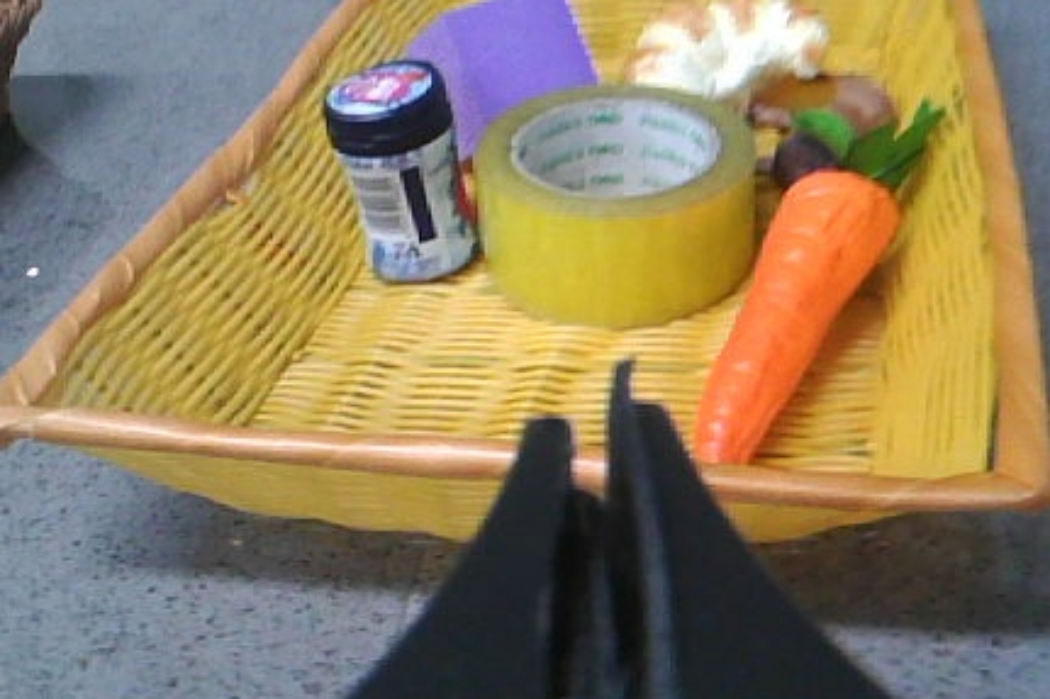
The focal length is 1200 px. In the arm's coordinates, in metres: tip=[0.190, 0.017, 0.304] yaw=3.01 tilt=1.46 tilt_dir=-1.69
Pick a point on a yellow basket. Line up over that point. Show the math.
Yellow basket: at (235, 361)
Spot straight below the gripper: below the image
Offset right in the image ≈ -0.143 m
Offset up in the image ≈ 0.257 m
Image right, in the arm's axes = (cos(yaw), sin(yaw)) = (cos(3.01), sin(3.01)) = (-0.991, 0.131)
Image up, in the arm's axes = (-sin(yaw), cos(yaw)) = (-0.131, -0.991)
Move = offset right × image right + offset up × image up = -0.143 × (-0.991, 0.131) + 0.257 × (-0.131, -0.991) = (0.108, -0.273) m
Goal = tip + move = (0.190, 0.017) + (0.108, -0.273) = (0.298, -0.256) m
Length of the move = √(0.108² + (-0.273)²) = 0.294 m
Lined up before the move (within 0.02 m)? 0.294 ≥ 0.02, so no
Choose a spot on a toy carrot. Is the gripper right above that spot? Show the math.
Toy carrot: at (836, 217)
Spot straight below the gripper: below the image
Offset right in the image ≈ 0.071 m
Offset up in the image ≈ 0.274 m
Image right, in the arm's axes = (cos(yaw), sin(yaw)) = (cos(3.01), sin(3.01)) = (-0.991, 0.131)
Image up, in the arm's axes = (-sin(yaw), cos(yaw)) = (-0.131, -0.991)
Move = offset right × image right + offset up × image up = 0.071 × (-0.991, 0.131) + 0.274 × (-0.131, -0.991) = (-0.106, -0.262) m
Goal = tip + move = (0.190, 0.017) + (-0.106, -0.262) = (0.084, -0.245) m
Length of the move = √((-0.106)² + (-0.262)²) = 0.283 m
Lined up (within 0.02 m)? 0.283 ≥ 0.02, so no
